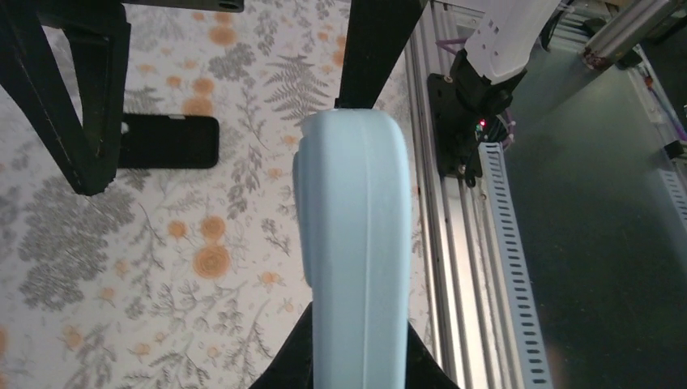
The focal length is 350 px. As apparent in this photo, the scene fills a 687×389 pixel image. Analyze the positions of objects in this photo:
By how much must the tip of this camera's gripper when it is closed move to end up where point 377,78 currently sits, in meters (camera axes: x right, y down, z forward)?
(0.008, -0.068, 0.007)

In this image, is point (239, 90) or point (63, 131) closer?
point (63, 131)

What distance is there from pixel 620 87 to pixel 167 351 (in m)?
0.944

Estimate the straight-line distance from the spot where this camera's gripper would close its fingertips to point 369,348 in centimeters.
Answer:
4.1

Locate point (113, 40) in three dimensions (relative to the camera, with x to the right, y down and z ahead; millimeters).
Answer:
(-91, -60, 137)

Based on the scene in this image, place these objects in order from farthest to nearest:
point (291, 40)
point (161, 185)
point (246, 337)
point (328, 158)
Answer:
point (291, 40) → point (161, 185) → point (246, 337) → point (328, 158)

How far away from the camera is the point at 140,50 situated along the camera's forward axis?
495mm

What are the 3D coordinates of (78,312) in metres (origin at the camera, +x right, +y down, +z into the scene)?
(-0.266, 0.118, 0.345)

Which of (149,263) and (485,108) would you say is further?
(485,108)

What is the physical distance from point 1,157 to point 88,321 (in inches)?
8.55

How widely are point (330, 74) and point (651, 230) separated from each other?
0.591 m

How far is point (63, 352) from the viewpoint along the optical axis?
1.079 feet

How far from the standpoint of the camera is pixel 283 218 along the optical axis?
17.34 inches

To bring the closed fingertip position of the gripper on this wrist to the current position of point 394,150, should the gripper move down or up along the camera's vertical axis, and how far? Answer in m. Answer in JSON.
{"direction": "up", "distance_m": 0.042}

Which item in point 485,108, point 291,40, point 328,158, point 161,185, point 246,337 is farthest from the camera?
point 291,40

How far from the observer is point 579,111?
67.0 centimetres

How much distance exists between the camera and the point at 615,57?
72.8 cm

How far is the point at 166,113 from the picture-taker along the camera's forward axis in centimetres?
46.3

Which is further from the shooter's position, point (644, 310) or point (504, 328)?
point (644, 310)

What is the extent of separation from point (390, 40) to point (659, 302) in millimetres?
653

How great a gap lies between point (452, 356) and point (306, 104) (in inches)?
15.41

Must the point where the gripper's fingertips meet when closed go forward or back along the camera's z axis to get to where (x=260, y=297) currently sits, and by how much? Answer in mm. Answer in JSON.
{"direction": "forward", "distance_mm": 298}

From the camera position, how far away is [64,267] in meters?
0.359

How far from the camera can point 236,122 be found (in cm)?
48.3

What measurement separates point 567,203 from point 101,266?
64.7cm

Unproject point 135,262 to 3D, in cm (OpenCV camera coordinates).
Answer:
(-22.7, 7.5, 37.7)

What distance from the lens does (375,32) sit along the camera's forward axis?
3.74 inches
